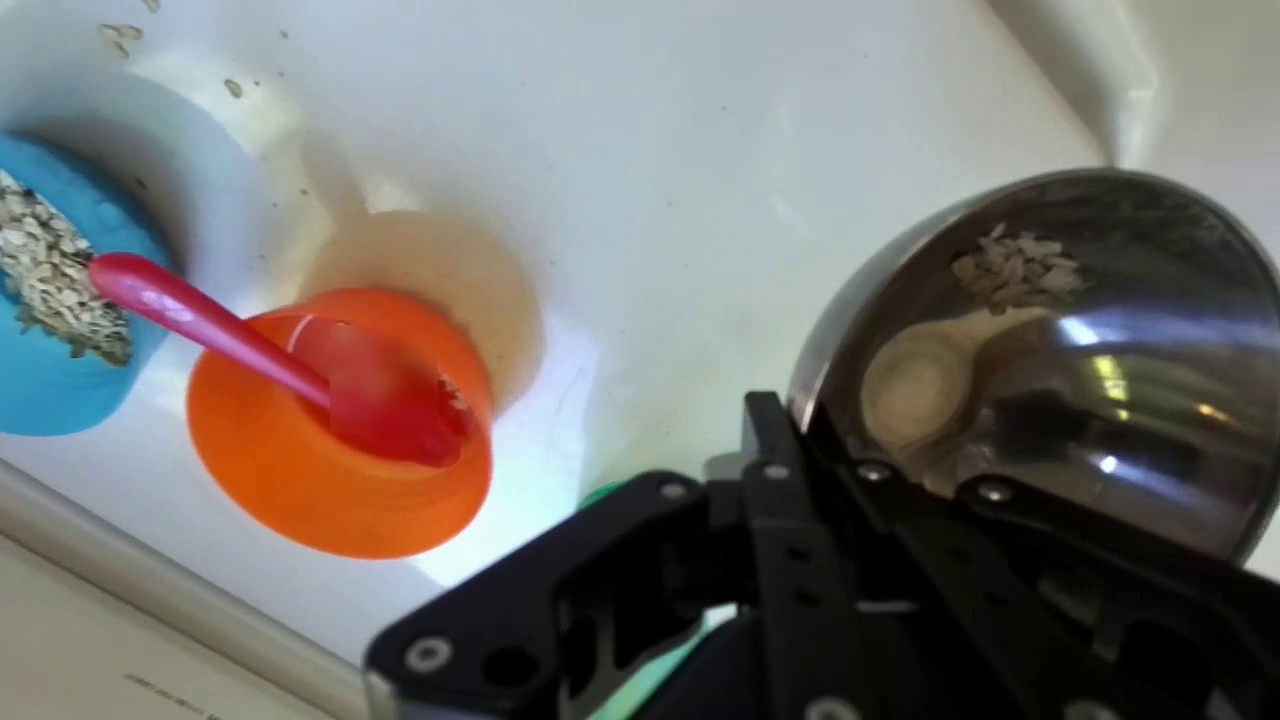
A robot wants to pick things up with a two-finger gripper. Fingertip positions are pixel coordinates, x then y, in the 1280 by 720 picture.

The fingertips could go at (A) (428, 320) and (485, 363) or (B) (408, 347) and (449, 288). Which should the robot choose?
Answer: B

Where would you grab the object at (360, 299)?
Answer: [[404, 364], [437, 260]]

